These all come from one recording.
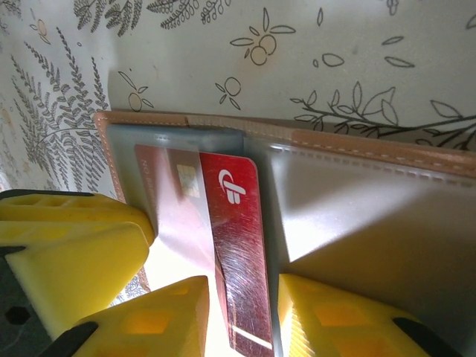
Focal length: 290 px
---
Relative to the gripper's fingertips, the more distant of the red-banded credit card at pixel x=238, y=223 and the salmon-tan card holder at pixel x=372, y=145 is the salmon-tan card holder.
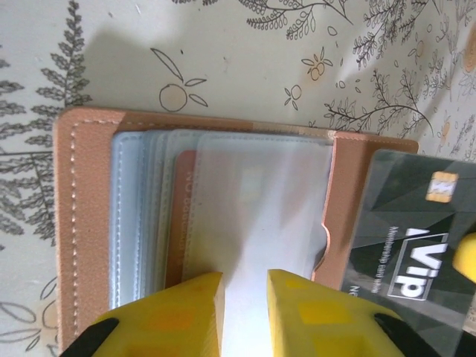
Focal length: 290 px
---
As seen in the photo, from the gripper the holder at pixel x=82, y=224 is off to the left.
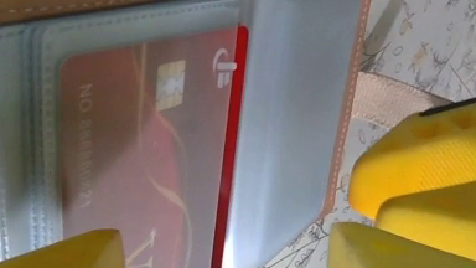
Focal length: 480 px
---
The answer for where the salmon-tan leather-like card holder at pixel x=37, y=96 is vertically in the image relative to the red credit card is up.
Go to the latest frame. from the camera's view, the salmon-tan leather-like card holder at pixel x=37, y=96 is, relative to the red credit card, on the left.
